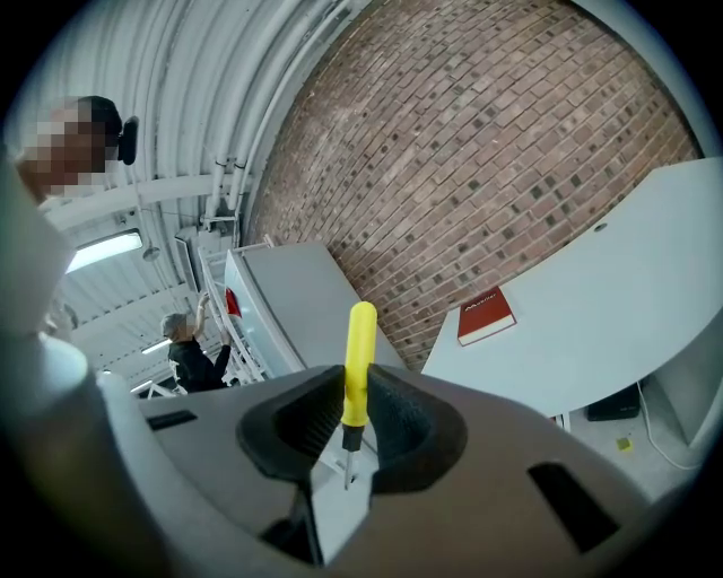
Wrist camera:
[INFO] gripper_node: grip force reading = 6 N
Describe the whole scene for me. This is a tilted wide-angle view of an indoor workspace with a brick wall and a white metal ceiling with pipes and lights. A gripper holds a tool in the foreground, and a book lies on a white surface to the right. Two people in caps are on the left, one close to the camera and one further back with raised arms.
Please report the distance between the lens and the point at (416, 339). 37.2 inches
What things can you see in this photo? I can see a screwdriver held in a black gripper, a book on a white table, a brick wall, a grey cabinet, white pipes and two people.
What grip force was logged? 6 N
Is distance camera to the point at (329, 355) smaller than 37 inches? yes
Out of the point at (497, 190) and the screwdriver @ (359, 349), which is closer in? the screwdriver @ (359, 349)
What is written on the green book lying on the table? The book is red, not green, and I can't read its title clearly.
